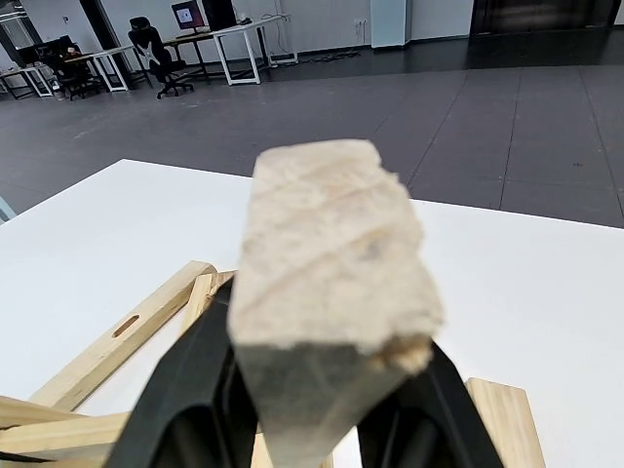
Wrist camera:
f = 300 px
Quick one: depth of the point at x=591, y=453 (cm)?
16 centimeters
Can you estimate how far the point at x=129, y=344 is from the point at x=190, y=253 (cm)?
12 centimeters
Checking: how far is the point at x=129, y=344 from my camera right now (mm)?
268 millimeters
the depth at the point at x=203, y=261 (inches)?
13 inches
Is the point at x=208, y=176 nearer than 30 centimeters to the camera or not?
no
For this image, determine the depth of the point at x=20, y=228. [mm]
495 millimeters
